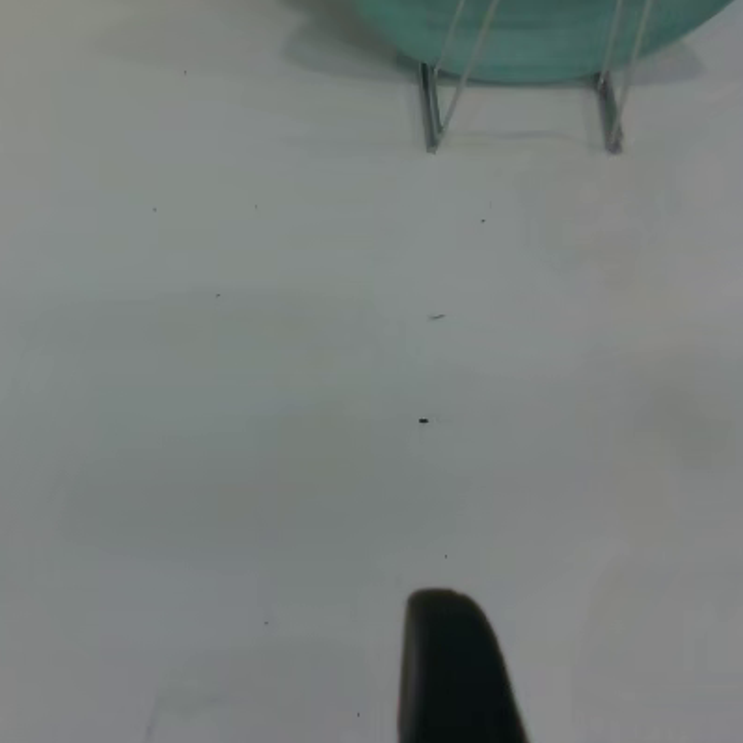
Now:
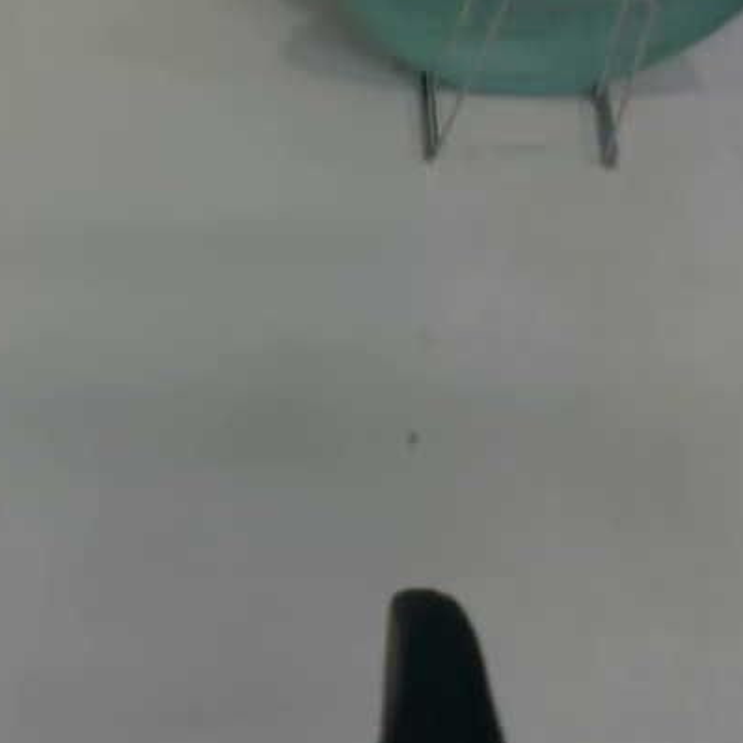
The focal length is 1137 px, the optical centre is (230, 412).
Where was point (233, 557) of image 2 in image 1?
[243, 548]
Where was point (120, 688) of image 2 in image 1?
[129, 682]
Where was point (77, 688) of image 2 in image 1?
[85, 683]
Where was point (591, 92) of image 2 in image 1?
[593, 80]
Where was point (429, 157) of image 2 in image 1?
[431, 149]
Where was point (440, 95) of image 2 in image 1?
[440, 88]
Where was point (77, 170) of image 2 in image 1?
[77, 169]
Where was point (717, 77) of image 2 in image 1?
[718, 64]
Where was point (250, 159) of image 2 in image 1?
[251, 154]
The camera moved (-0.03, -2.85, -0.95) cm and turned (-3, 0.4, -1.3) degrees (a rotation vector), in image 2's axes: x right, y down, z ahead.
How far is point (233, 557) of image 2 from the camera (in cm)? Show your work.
Match in image 1: (243, 548)
Lens distortion: small
Without the rotation = (243, 548) rotated by (3, -0.4, 1.3) degrees = (233, 488)
Disparity in y = 488 − 557 = -69 px
Pixels from centre = 488 − 412 = 76 px
Depth = (focal length × move down − pixels from centre × move ahead) / disparity = (1137 × (-2.85) − 76 × (-0.95)) / (-69) = (-3240.45 − (-72.2)) / (-69) = -3168.25 / (-69) = 45.9 cm
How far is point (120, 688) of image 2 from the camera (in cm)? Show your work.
Match in image 1: (129, 682)
Lens distortion: small
Without the rotation = (129, 682) rotated by (3, -0.4, 1.3) degrees = (117, 618)
Disparity in y = 618 − 688 = -70 px
Pixels from centre = 618 − 412 = 206 px
Depth = (focal length × move down − pixels from centre × move ahead) / disparity = (1137 × (-2.85) − 206 × (-0.95)) / (-70) = (-3240.45 − (-195.7)) / (-70) = -3044.75 / (-70) = 43.5 cm
